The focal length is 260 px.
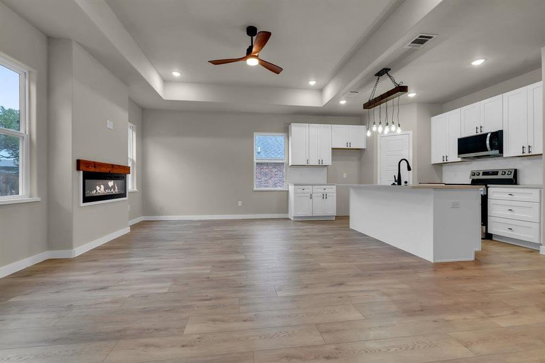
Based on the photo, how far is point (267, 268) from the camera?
281cm

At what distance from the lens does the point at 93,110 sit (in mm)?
3686

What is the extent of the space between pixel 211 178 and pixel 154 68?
9.05 feet

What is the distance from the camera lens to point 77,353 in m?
1.42

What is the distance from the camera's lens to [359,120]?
711 cm

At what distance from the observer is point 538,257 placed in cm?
326

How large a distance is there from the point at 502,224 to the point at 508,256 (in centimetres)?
107

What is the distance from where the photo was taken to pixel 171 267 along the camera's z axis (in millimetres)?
2854

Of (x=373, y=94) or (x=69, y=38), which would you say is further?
(x=373, y=94)

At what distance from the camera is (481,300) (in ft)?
6.70

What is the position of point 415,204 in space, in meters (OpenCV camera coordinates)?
(1.84, 0.30, 3.29)

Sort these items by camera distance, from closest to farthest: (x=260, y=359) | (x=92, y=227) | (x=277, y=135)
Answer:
(x=260, y=359), (x=92, y=227), (x=277, y=135)

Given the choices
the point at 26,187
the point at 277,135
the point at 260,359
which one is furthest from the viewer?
the point at 277,135

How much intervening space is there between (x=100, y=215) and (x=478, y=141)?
652 centimetres

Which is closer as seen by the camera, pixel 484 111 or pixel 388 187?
pixel 388 187

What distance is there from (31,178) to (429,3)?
4788 millimetres

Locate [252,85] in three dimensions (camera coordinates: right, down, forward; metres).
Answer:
(-0.43, -2.11, 5.59)

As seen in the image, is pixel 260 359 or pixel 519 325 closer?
pixel 260 359

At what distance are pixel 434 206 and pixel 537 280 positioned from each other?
1.09 meters

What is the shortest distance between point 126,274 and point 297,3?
3.59m

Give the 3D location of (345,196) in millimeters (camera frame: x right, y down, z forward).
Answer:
(2030, 430, 7098)

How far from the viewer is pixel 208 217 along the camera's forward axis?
645 centimetres

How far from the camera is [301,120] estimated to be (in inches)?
267
